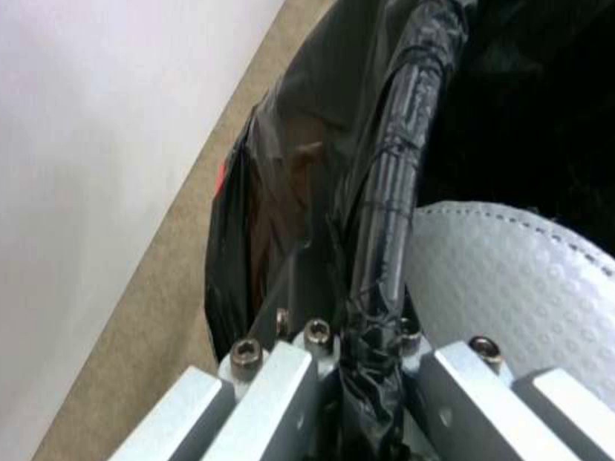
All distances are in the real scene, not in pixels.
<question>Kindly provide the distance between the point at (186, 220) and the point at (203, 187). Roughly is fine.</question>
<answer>Between the point at (186, 220) and the point at (203, 187), the distance is 0.07 m.</answer>
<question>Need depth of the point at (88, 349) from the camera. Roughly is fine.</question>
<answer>From the lens, the point at (88, 349) is about 0.48 m away.</answer>
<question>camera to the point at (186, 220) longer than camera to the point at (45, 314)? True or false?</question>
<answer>true</answer>
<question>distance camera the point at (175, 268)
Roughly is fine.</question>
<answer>The estimated depth of the point at (175, 268) from the camera is 0.62 m.</answer>
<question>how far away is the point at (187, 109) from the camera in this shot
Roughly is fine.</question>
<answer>The range from the camera to the point at (187, 109) is 0.62 m.</answer>
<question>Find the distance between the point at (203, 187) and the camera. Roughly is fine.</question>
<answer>In this image, the depth of the point at (203, 187) is roughly 0.71 m.</answer>
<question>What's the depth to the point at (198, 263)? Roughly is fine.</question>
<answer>In this image, the depth of the point at (198, 263) is roughly 0.63 m.</answer>
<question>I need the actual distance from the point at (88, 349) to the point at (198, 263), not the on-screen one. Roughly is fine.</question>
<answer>Between the point at (88, 349) and the point at (198, 263), the distance is 0.20 m.</answer>
